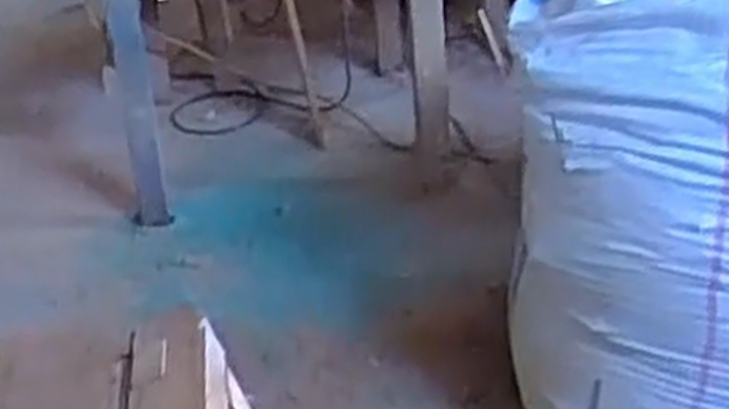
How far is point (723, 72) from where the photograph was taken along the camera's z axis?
4.364 feet

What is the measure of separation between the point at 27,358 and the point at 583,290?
0.962m

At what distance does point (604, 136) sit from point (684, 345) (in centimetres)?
27.1

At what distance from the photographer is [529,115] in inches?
56.06

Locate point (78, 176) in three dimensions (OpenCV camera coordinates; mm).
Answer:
(-602, -58, 2425)

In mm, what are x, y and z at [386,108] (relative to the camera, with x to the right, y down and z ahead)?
(43, -203, 2483)

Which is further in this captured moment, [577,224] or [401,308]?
[401,308]

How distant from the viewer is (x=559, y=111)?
1.407 meters

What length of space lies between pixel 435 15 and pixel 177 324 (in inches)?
48.24

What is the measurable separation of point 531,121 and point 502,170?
76.4 centimetres

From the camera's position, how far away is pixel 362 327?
1.958 metres

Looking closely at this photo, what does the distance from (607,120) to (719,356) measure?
312mm

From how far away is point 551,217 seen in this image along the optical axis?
4.802ft

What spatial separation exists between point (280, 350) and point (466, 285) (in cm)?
35.3

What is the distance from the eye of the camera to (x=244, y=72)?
2620 mm

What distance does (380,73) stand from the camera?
8.749ft

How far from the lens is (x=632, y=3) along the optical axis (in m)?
1.368

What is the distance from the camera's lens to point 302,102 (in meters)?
2.626

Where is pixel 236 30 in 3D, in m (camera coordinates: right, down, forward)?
(-0.284, -0.387, 2.580)
